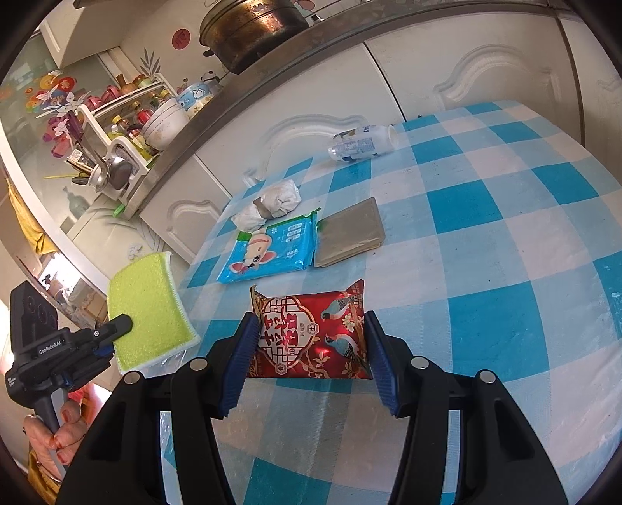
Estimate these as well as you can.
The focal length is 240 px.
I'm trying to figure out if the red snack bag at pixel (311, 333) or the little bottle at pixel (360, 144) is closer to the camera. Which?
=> The red snack bag
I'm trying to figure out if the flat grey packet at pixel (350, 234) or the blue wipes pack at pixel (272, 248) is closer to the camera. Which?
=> The flat grey packet
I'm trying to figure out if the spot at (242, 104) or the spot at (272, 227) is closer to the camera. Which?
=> The spot at (272, 227)
